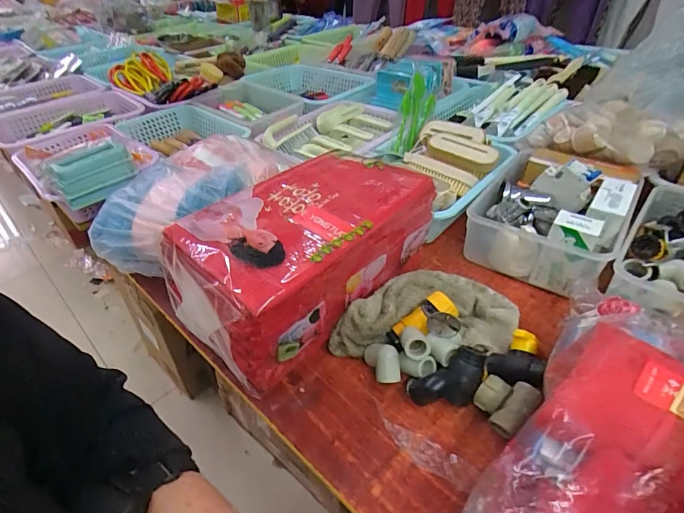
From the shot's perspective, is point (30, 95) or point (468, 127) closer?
point (468, 127)

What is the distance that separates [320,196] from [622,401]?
0.354m

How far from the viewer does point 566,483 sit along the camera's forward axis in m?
0.287

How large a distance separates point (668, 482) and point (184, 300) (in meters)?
0.447

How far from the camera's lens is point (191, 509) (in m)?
0.257

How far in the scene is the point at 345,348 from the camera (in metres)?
0.488

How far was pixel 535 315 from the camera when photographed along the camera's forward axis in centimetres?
56.7

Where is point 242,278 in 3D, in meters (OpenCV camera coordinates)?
(-0.098, 0.022, 0.379)

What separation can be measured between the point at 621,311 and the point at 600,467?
0.591ft

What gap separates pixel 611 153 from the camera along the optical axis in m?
0.681

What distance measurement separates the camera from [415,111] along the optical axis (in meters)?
0.800

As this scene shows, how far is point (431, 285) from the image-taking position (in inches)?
21.96

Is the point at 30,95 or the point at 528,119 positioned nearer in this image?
the point at 528,119

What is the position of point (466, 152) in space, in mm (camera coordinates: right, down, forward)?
(218, -185, 744)

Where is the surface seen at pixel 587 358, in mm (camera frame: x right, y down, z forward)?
(208, 88, 368)

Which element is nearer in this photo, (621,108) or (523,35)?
(621,108)

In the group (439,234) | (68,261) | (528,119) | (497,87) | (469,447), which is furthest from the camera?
(68,261)

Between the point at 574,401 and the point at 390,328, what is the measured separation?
0.204 metres

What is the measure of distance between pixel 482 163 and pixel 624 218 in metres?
0.236

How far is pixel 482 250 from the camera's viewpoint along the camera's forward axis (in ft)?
2.056

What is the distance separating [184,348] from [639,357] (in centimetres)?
75.6

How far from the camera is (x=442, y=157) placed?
741 mm

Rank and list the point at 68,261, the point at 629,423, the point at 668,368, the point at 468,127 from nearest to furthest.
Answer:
the point at 629,423, the point at 668,368, the point at 468,127, the point at 68,261
